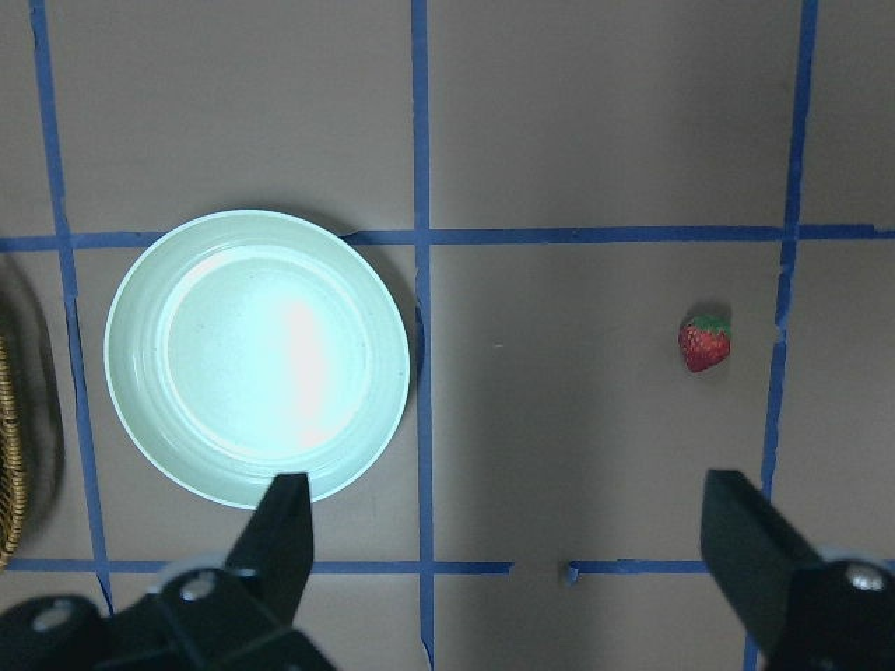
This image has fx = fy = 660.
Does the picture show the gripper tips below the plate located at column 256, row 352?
Yes.
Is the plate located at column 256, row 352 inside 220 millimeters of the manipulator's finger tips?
No
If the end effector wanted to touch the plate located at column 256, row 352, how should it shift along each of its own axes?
It's 152 millimeters left, 32 millimeters down and 273 millimeters forward.
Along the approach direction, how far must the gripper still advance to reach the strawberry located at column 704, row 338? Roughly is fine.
252 millimeters or so.
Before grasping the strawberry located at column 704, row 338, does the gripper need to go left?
No
